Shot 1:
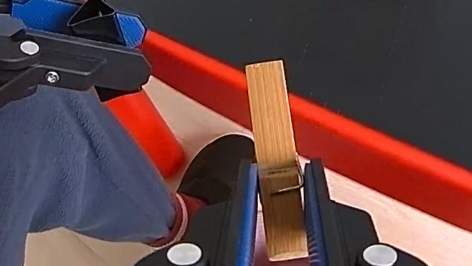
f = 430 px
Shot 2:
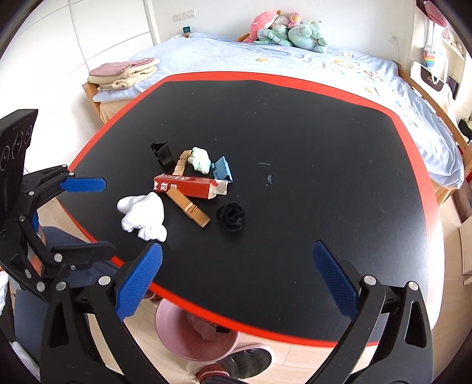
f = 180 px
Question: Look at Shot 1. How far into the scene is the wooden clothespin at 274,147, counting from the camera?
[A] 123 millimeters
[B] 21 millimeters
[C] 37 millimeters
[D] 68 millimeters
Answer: [A]

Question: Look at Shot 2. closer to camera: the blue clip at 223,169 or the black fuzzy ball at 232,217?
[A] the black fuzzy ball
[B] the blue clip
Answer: [A]

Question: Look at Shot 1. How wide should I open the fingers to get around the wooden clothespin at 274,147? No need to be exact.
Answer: 12 millimeters.

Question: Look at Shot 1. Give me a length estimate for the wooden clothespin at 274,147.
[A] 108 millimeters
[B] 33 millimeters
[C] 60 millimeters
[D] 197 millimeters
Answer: [C]

